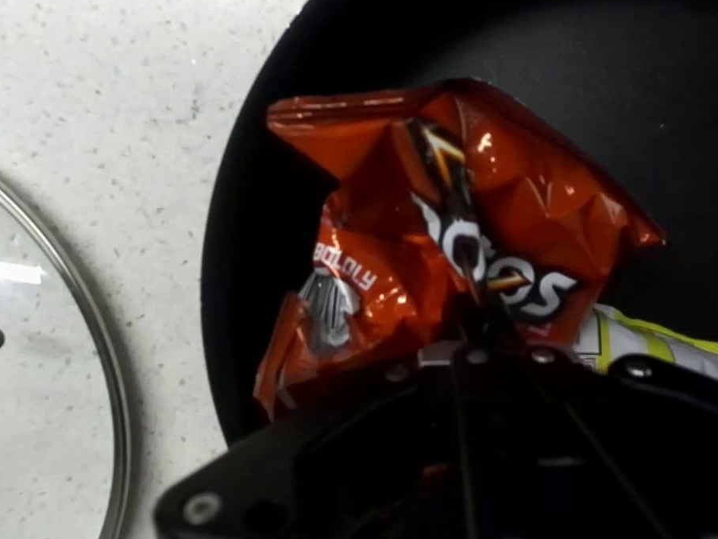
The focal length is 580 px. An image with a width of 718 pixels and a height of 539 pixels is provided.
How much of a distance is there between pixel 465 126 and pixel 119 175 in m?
0.153

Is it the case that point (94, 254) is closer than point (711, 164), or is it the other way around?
point (711, 164)

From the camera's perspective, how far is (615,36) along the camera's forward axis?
215mm

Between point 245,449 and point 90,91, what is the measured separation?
0.193 meters

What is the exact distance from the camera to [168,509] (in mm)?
86

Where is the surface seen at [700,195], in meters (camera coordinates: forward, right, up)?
(0.221, 0.132, 0.029)

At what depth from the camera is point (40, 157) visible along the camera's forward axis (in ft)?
0.792

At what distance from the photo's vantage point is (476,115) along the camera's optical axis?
0.154 m

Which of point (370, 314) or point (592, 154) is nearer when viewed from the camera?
point (370, 314)

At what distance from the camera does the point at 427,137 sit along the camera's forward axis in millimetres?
152

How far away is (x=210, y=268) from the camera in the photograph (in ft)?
0.592

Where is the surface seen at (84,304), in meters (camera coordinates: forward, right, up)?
(0.238, -0.111, -0.014)

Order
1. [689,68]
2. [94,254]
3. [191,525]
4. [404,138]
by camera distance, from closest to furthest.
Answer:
[191,525] < [404,138] < [689,68] < [94,254]

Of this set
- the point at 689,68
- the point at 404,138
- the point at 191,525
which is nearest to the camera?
the point at 191,525

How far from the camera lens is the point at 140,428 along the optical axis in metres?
0.255

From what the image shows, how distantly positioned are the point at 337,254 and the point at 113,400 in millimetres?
139

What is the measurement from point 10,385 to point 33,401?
0.47 inches

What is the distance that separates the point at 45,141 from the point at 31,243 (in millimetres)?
43

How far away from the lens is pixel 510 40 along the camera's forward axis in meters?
0.218

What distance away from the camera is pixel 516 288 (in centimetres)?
16.1

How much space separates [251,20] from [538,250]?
5.78 inches

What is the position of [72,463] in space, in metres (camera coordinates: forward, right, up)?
(0.260, -0.127, -0.086)
